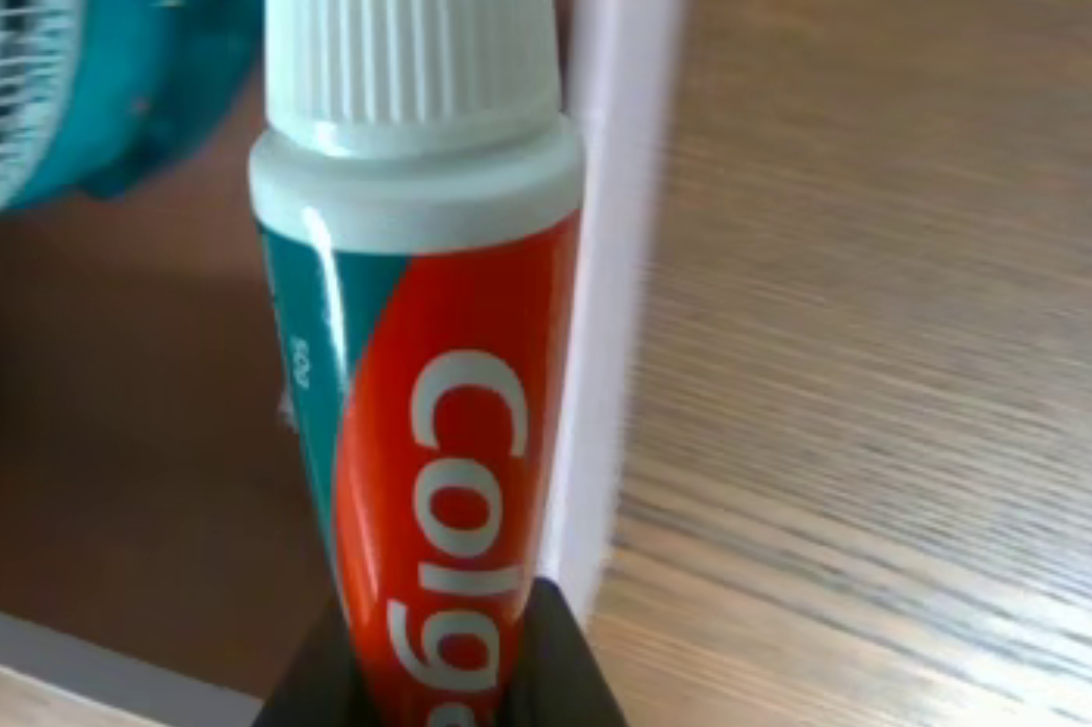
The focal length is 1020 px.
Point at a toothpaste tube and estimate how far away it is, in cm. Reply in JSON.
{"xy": [419, 148], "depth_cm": 6.1}
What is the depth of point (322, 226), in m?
0.06
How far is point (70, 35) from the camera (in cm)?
17.4
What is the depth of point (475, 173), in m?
0.06
